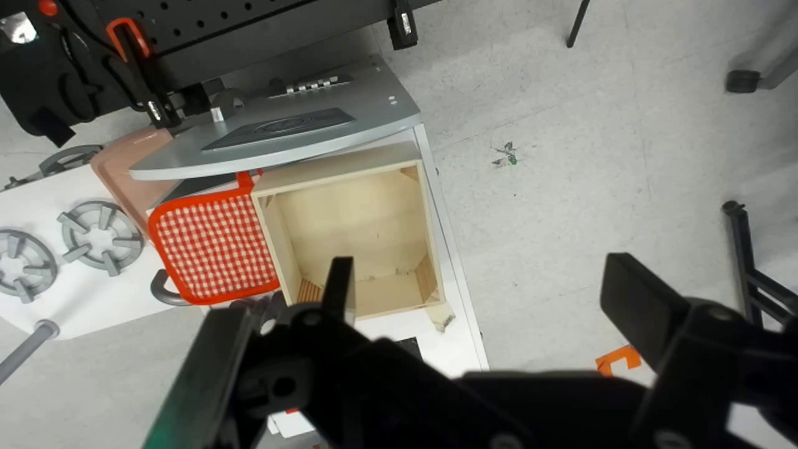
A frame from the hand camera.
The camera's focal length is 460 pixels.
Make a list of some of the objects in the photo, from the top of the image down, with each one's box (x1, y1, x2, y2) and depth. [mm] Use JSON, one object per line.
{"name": "wooden box", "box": [252, 143, 445, 318], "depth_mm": 410}
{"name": "red checkered pot holder", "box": [148, 172, 279, 305], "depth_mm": 416}
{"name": "orange plastic part", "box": [148, 172, 280, 305], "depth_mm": 395}
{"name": "gray toy stove burner", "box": [58, 201, 143, 276], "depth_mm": 792}
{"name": "gray toy stove burner", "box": [0, 229, 57, 304], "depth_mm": 806}

